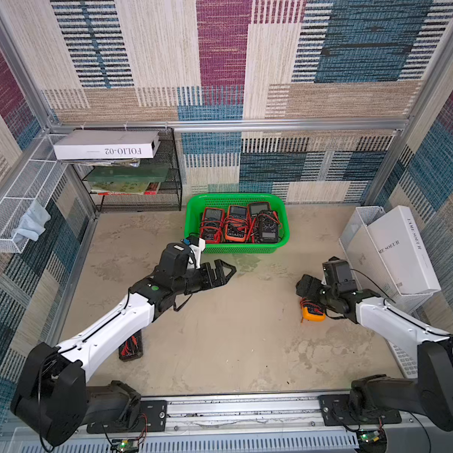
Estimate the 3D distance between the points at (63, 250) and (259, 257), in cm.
71.9
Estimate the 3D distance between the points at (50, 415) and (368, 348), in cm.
82.8
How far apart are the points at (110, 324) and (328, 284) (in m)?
0.54
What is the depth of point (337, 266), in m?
0.71
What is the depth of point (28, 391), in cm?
42.3
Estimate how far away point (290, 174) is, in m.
1.15
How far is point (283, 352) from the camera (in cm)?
85.7
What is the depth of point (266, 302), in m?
0.95
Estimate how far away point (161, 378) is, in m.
0.82
